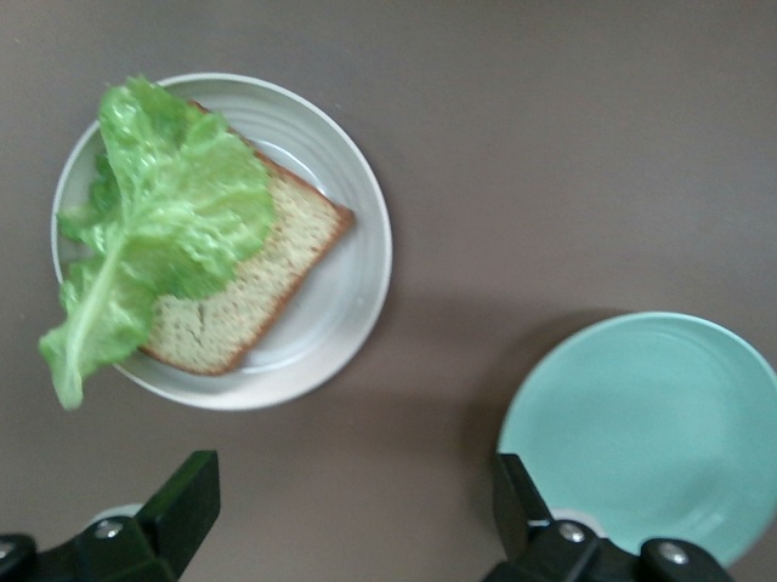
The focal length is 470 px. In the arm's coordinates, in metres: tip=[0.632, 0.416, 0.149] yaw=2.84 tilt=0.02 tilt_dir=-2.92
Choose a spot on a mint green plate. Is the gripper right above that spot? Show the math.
Mint green plate: pixel (640, 427)
Going straight down, the gripper lands at: (368, 356)
Offset right in the image ≈ 0.190 m
Offset up in the image ≈ -0.054 m
Image right, in the arm's axes = (cos(yaw), sin(yaw)) = (cos(2.84), sin(2.84)) = (-0.955, 0.297)
Image up, in the arm's axes = (-sin(yaw), cos(yaw)) = (-0.297, -0.955)
Move = offset right × image right + offset up × image up = 0.190 × (-0.955, 0.297) + (-0.054) × (-0.297, -0.955) = (-0.165, 0.108) m
Target = tip + move = (0.632, 0.416) + (-0.165, 0.108) = (0.467, 0.524) m
Length of the move = √((-0.165)² + 0.108²) = 0.197 m
Lined up (within 0.02 m)? 0.197 ≥ 0.02, so no
